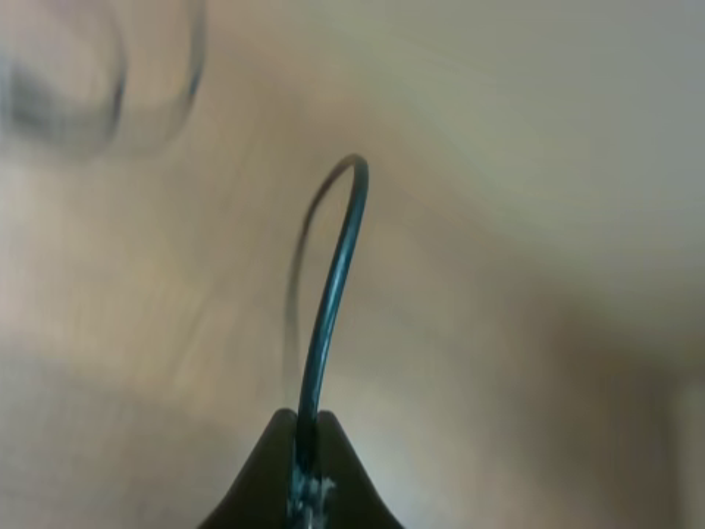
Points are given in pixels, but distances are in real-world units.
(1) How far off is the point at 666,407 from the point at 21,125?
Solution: approx. 1061 mm
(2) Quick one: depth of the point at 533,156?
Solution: approx. 578 mm
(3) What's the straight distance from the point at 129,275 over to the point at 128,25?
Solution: approx. 207 mm
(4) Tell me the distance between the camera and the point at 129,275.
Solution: approx. 327 mm
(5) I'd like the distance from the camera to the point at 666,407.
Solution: approx. 913 mm
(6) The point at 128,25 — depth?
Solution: approx. 369 mm
